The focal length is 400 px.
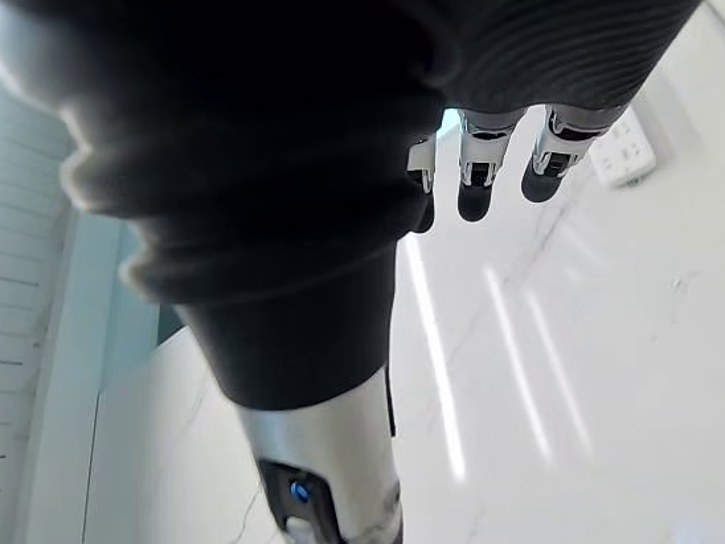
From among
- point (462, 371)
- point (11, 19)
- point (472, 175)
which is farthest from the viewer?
point (462, 371)

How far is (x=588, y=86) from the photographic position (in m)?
0.090

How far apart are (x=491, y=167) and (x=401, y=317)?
58.2 centimetres

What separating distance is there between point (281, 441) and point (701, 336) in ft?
1.875

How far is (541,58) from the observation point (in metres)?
0.078

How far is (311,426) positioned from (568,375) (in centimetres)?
57.2

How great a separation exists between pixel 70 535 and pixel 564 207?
1394mm

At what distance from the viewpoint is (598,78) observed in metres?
0.086

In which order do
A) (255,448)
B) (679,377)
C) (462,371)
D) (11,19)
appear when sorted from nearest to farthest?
(11,19)
(255,448)
(679,377)
(462,371)

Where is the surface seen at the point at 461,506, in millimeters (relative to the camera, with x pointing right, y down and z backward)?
(153, 363, -595)

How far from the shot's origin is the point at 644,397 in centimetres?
47.8

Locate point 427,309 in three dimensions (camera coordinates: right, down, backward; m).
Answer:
(0.118, 0.067, -0.708)

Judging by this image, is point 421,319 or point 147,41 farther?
point 421,319

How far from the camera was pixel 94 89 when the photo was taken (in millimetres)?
49

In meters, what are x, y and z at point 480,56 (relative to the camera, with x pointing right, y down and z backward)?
(0.022, -0.040, -0.076)

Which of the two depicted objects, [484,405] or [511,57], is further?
[484,405]

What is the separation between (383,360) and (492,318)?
0.600 metres

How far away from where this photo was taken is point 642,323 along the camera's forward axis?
0.497 metres

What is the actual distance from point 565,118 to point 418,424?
2.074 ft

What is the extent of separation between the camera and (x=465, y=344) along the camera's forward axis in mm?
648

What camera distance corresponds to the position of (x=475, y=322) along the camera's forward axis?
645 millimetres

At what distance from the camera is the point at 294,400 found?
62 millimetres
